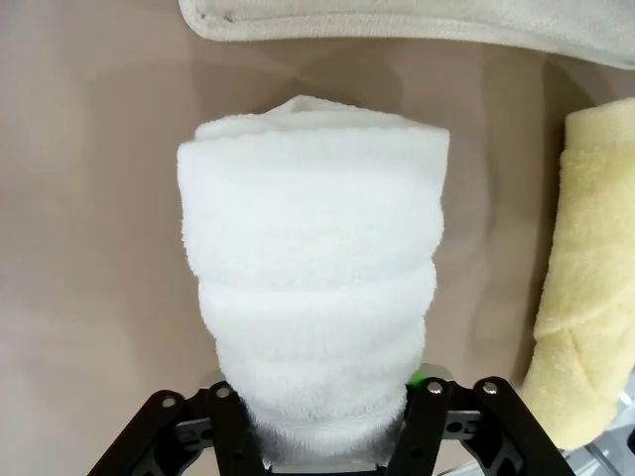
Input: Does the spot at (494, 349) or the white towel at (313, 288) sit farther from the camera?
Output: the spot at (494, 349)
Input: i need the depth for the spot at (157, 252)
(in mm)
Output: 148 mm
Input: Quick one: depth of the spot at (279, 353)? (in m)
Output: 0.087 m
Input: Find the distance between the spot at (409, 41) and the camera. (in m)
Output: 0.136 m
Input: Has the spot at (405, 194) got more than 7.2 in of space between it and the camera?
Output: no
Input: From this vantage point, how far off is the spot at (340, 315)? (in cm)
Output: 8.4 cm
